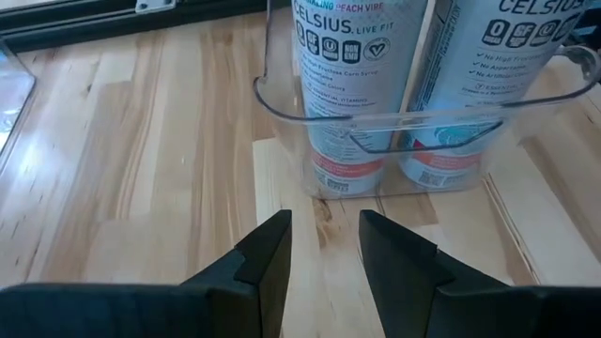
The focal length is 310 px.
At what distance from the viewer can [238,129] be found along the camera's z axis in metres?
0.282

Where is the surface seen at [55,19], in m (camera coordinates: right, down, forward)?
(-0.318, -0.197, 0.388)

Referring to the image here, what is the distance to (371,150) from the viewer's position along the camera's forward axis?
0.179 metres

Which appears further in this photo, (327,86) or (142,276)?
(142,276)

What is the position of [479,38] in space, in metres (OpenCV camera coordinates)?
(0.074, -0.056, 0.127)

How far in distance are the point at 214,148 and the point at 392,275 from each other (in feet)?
0.737

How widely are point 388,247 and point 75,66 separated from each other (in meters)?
0.428

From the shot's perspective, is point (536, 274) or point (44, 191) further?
point (44, 191)

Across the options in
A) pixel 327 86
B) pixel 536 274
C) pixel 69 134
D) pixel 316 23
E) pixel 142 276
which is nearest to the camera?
pixel 316 23

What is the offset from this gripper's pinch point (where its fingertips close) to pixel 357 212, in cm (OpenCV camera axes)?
(3.1, 1.1, 11.8)

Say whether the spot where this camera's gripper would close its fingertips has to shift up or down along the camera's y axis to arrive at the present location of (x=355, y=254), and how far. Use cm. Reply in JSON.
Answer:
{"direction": "down", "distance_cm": 3.9}

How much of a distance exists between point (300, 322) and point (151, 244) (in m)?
0.126

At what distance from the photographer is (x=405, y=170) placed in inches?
8.43

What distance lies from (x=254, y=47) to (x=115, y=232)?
0.235 meters

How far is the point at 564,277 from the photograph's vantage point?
0.628ft

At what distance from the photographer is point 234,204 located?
24.2cm

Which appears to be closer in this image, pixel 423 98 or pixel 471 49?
pixel 471 49

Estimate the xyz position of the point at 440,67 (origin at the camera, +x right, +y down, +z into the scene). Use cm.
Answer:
(6.8, -5.1, 14.8)

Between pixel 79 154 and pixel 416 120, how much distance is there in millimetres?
299

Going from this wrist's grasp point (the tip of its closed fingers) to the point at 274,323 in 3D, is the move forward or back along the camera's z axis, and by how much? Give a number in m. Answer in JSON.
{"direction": "back", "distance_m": 0.035}

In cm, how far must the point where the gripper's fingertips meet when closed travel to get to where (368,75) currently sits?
6.8

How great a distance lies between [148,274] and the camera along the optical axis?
21.9 cm

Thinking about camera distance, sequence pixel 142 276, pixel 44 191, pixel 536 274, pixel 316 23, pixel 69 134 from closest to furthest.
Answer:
pixel 316 23, pixel 536 274, pixel 142 276, pixel 44 191, pixel 69 134

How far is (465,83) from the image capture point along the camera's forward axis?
14.5cm

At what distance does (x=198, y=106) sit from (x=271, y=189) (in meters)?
0.125

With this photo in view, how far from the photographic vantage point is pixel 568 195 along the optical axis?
218 mm

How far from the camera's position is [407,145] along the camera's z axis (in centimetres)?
18.7
